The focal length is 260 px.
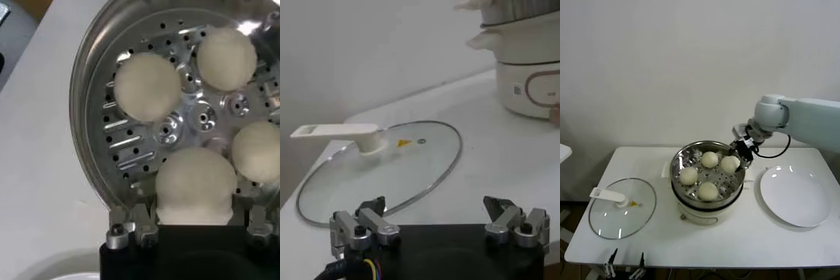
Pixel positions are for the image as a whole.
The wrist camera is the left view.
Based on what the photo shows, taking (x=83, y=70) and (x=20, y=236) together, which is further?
(x=20, y=236)

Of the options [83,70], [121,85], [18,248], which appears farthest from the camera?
[18,248]

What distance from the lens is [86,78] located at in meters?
0.260

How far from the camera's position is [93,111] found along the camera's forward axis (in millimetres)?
297

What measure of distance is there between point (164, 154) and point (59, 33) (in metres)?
0.296

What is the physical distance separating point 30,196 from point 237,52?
367 mm

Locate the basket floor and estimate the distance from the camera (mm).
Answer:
(203, 117), 323 mm

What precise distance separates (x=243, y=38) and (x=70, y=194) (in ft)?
1.128

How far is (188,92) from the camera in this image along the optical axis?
0.324 meters

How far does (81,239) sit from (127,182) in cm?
19.0

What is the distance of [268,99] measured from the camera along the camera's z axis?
0.339 meters

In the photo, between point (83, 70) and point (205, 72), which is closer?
point (83, 70)

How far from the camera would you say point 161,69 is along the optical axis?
28.6cm

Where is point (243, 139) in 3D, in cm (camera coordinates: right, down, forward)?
(12.4, -0.1, 30.3)

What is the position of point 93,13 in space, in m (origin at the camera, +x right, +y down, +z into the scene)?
(-0.079, -0.220, 0.474)

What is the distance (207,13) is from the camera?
0.332m

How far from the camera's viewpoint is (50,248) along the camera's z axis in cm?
43.1

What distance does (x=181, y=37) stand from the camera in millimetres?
328
